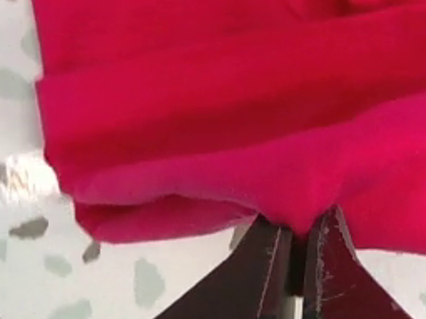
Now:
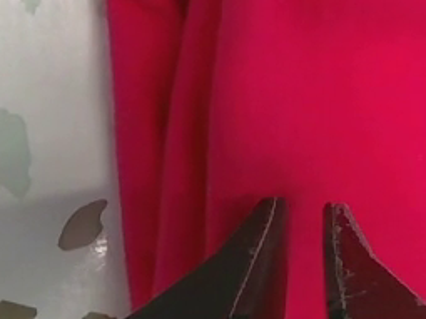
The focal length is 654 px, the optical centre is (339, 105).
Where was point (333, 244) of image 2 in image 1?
on the gripper
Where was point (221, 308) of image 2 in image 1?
on the gripper
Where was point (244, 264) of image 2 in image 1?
on the gripper
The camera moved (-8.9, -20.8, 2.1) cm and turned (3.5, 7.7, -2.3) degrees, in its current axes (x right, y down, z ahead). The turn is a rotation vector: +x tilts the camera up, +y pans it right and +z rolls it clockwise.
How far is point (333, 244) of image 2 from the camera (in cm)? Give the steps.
In image 1: it moves with the camera, so can't triangulate
Estimated depth: about 11.2 cm
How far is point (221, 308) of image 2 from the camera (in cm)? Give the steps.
In image 1: it moves with the camera, so can't triangulate
Estimated depth: about 8.5 cm
